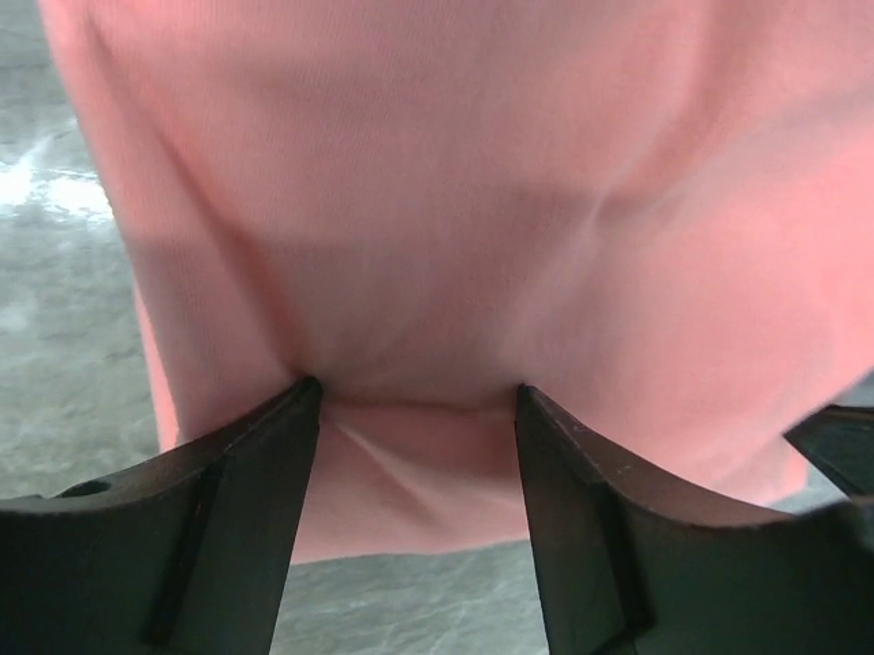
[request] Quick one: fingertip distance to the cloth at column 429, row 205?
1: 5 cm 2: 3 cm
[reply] 1
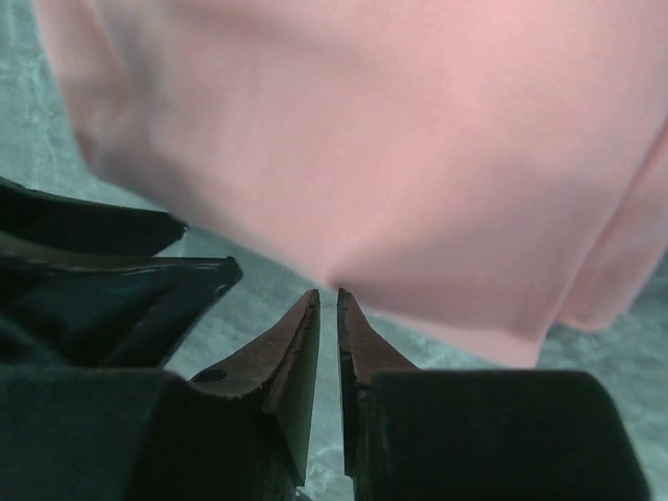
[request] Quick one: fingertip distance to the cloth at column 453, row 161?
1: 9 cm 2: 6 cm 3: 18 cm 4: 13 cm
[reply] 2
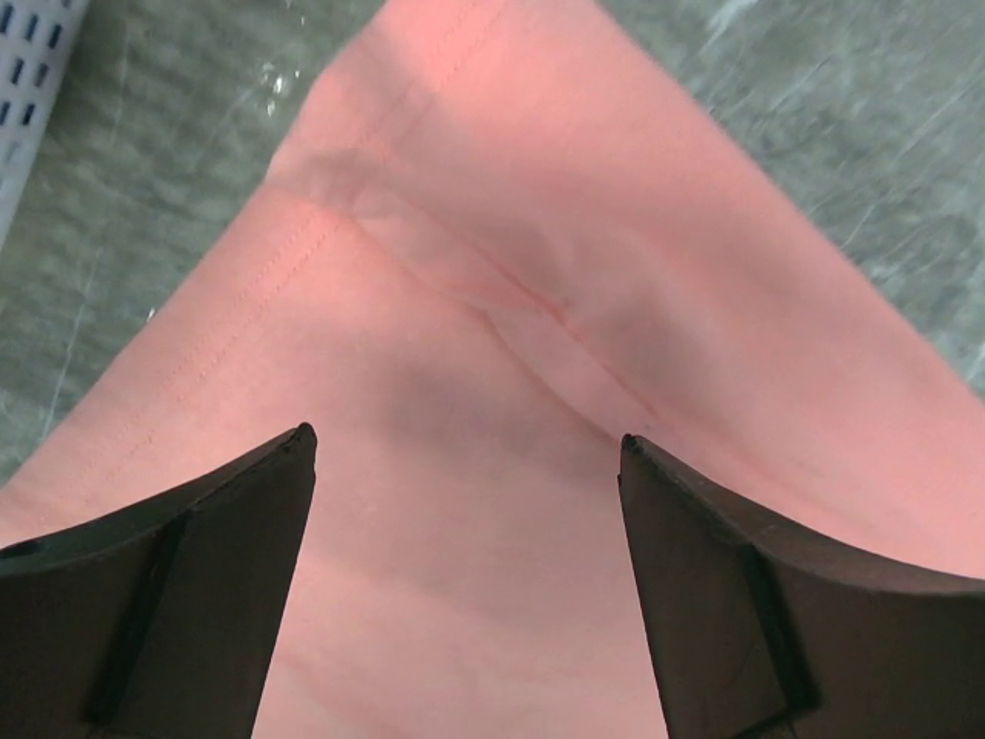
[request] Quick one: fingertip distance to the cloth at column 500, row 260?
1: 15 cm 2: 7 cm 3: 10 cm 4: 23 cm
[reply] 2
